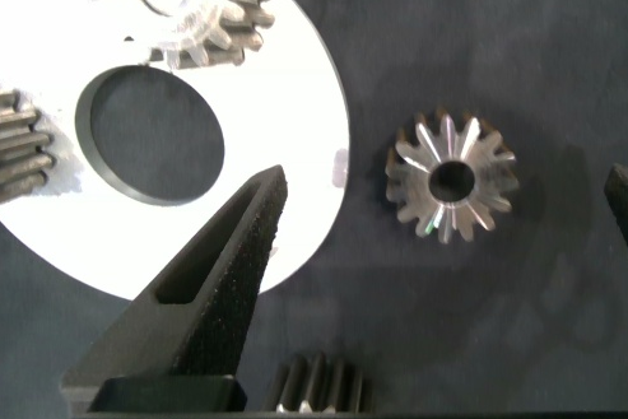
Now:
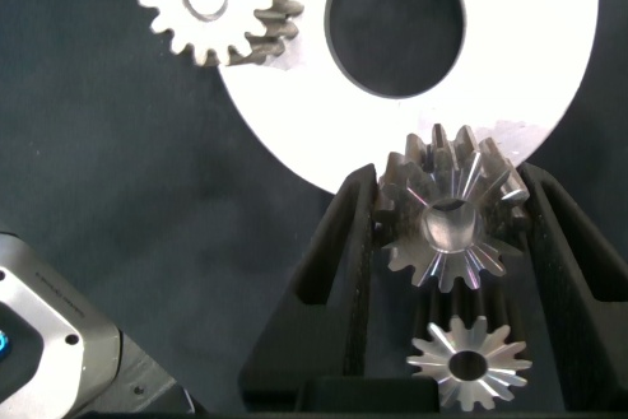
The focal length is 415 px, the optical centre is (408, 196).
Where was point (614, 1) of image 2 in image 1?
[364, 75]
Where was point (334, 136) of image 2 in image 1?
[131, 250]
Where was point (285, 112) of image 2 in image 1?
[73, 236]
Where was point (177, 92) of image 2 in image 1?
out of view
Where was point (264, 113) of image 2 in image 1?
[51, 241]
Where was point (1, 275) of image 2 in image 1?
out of view
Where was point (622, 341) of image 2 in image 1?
on the gripper
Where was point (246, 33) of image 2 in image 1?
out of view
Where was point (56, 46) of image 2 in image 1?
out of view
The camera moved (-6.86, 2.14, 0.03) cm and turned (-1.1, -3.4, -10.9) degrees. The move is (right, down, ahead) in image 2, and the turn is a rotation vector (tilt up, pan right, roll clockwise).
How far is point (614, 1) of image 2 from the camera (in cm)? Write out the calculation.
Same point in image 1: (364, 75)
Lens distortion: small
With the camera's turn undone = (364, 75) rotated by (1.1, 3.4, 10.9) degrees = (413, 63)
Disparity in x = 413 - 614 = -201 px
Pixels from centre = 413 - 408 = 5 px
Depth = (focal length * move right - pixels from centre * move ahead) / disparity = (415 * (-6.86) - 5 * 0.03) / (-201) = (-2846.9 - 0.15) / (-201) = -2847.05 / (-201) = 14.2 cm
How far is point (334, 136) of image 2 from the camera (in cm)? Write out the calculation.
Same point in image 1: (131, 250)
Lens distortion: small
With the camera's turn undone = (131, 250) rotated by (1.1, 3.4, 10.9) degrees = (161, 191)
Disparity in x = 161 - 334 = -173 px
Pixels from centre = 161 - 408 = -247 px
Depth = (focal length * move right - pixels from centre * move ahead) / disparity = (415 * (-6.86) - (-247) * 0.03) / (-173) = (-2846.9 - (-7.41)) / (-173) = -2839.49 / (-173) = 16.4 cm
